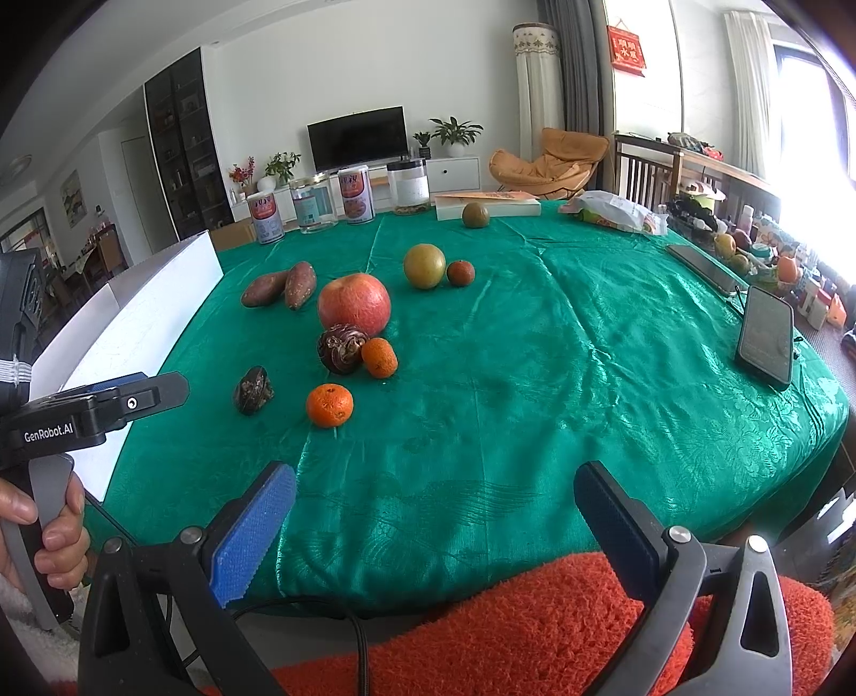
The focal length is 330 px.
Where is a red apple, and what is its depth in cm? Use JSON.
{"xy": [358, 298], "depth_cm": 27.7}
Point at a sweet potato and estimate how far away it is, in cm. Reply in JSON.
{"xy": [301, 281], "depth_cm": 36.9}
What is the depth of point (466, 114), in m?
2.297
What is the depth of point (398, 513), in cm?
17.8
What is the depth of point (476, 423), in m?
0.223
